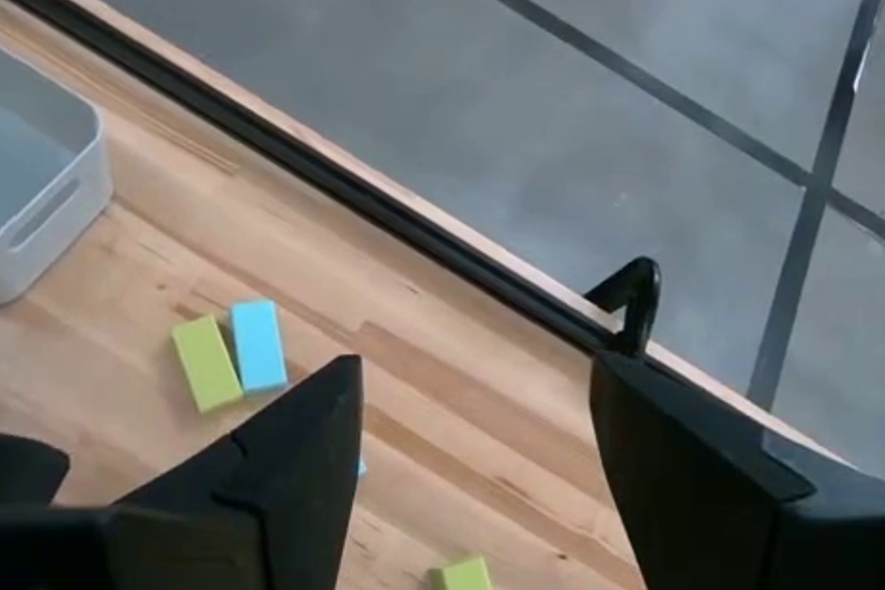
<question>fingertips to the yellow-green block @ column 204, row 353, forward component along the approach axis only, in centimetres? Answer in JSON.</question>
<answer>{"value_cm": 27.4}</answer>
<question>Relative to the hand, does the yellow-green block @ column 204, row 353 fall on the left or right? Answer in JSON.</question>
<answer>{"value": "left"}</answer>
